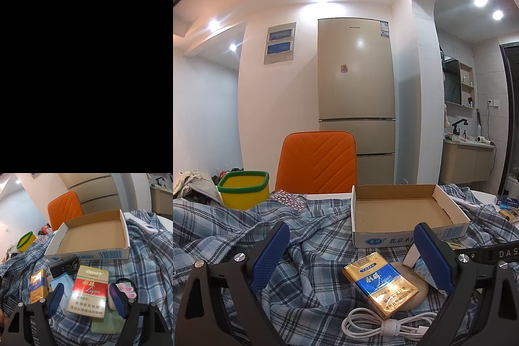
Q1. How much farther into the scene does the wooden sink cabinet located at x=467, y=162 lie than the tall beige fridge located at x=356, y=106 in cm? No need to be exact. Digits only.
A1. 26

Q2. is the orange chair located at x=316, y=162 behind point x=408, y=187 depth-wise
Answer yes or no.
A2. yes

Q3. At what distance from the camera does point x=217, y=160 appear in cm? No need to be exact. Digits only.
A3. 243

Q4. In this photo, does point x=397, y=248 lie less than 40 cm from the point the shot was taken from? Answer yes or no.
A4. yes

